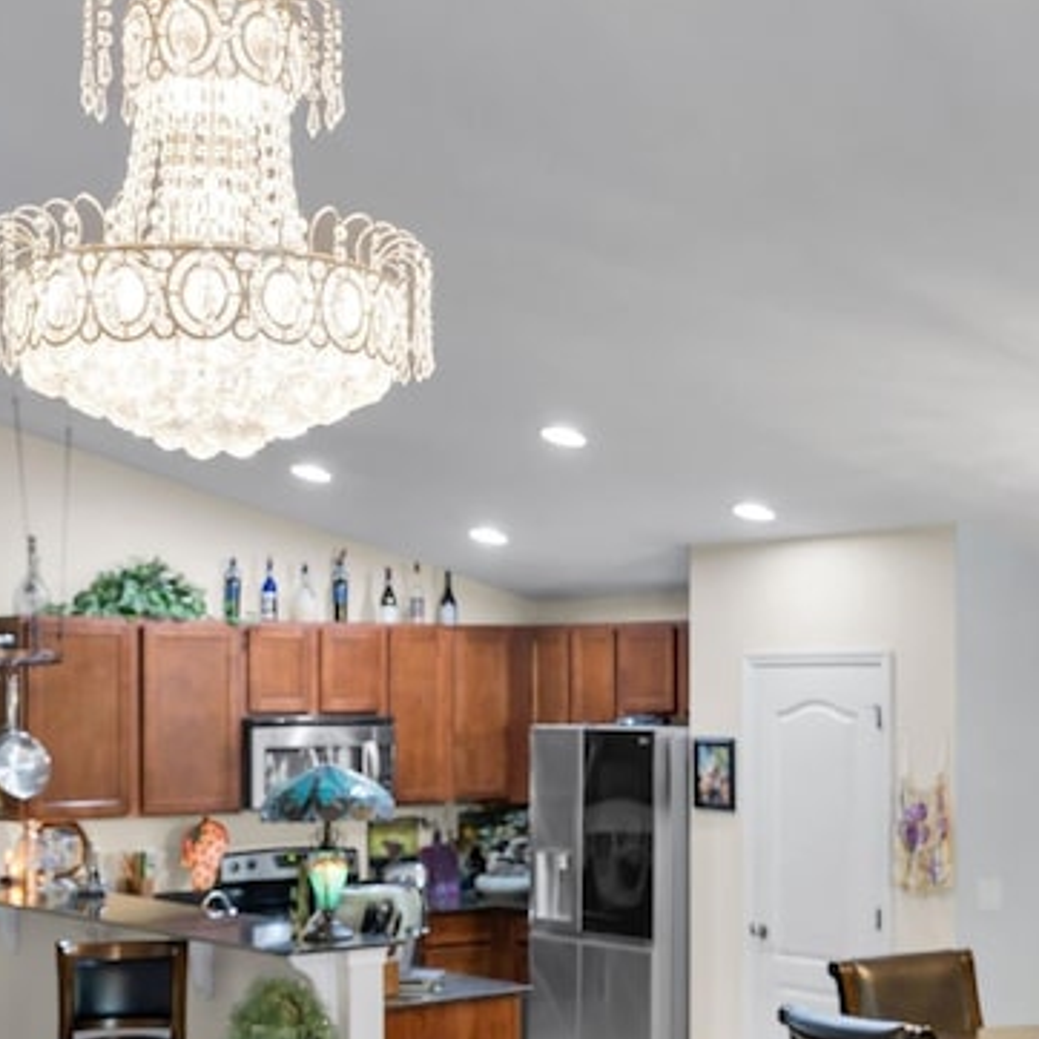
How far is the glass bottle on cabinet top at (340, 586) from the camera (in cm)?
938.7
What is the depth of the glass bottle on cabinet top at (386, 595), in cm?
953.9
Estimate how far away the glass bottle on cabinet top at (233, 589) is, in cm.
905.5
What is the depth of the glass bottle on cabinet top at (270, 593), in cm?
914.1
